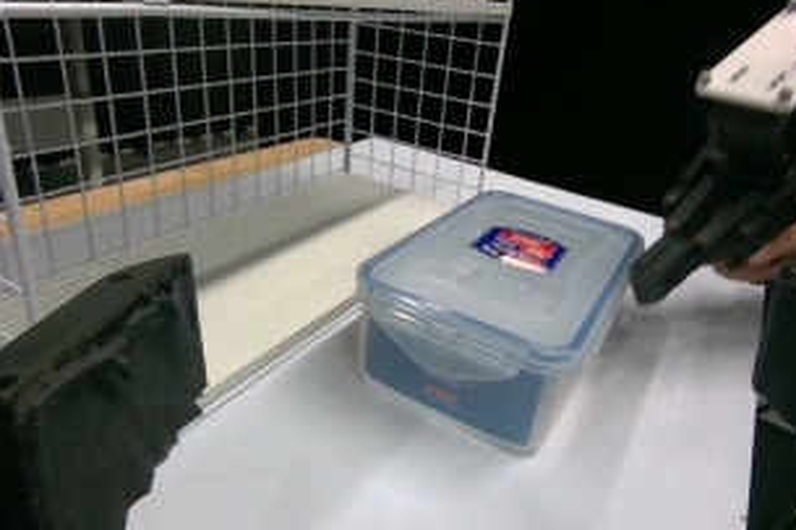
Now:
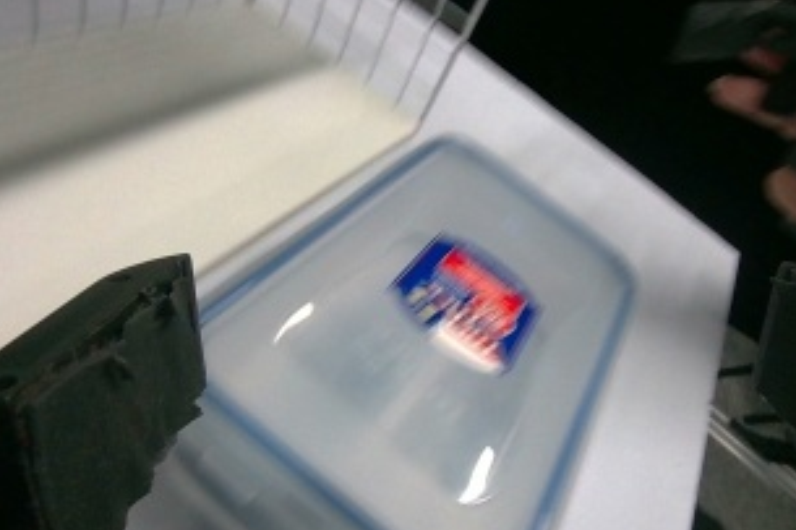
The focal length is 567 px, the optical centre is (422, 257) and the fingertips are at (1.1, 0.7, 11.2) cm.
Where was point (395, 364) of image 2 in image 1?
[481, 271]
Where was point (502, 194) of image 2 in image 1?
[531, 209]
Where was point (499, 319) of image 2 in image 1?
[540, 253]
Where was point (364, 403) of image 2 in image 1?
[468, 284]
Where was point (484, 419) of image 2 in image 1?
[541, 287]
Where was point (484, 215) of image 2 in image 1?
[519, 217]
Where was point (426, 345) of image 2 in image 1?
[498, 264]
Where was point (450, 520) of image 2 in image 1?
[531, 322]
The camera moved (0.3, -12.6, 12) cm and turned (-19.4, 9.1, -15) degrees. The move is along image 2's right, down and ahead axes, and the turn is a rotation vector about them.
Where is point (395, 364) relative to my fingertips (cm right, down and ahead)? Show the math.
In image 1: (481, 271)
Lens distortion: small
Corrected for the turn = (481, 271) rotated by (19.4, -9.1, 15) degrees = (412, 79)
Disparity in y = 79 − 364 = -285 px
Pixels from centre = 79 − 257 = -178 px
Depth = (focal length × move down − pixels from centre × move ahead) ÷ disparity = (567 × (-12.6) − (-178) × 12) ÷ (-285) = (-7144.2 − (-2136)) ÷ (-285) = -5008.2 ÷ (-285) = 17.6 cm
Right of the camera = (x − centre x) × depth ÷ focal length = (395 − 422) × 17.6 ÷ 567 = -0.8 cm
Down from the camera = (y − centre y) × depth ÷ focal length = (364 − 257) × 17.6 ÷ 567 = 3.3 cm
From the fingertips = (right, down, depth) − fingertips = (-0.8, 3.3, 17.6) − (1.1, 0.7, 11.2) = (-1.9, 2.6, 6.4) cm
Between the fingers? no
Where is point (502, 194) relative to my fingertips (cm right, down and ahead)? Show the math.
In image 1: (531, 209)
Lens distortion: small
Corrected for the turn = (531, 209) rotated by (19.4, -9.1, 15) degrees = (480, 28)
Disparity in y = 28 − 194 = -166 px
Pixels from centre = 28 − 257 = -229 px
Depth = (focal length × move down − pixels from centre × move ahead) ÷ disparity = (567 × (-12.6) − (-229) × 12) ÷ (-166) = (-7144.2 − (-2748)) ÷ (-166) = -4396.2 ÷ (-166) = 26.5 cm
Right of the camera = (x − centre x) × depth ÷ focal length = (502 − 422) × 26.5 ÷ 567 = 3.7 cm
Down from the camera = (y − centre y) × depth ÷ focal length = (194 − 257) × 26.5 ÷ 567 = -2.9 cm
From the fingertips = (right, down, depth) − fingertips = (3.7, -2.9, 26.5) − (1.1, 0.7, 11.2) = (2.6, -3.6, 15.3) cm
Between the fingers? no
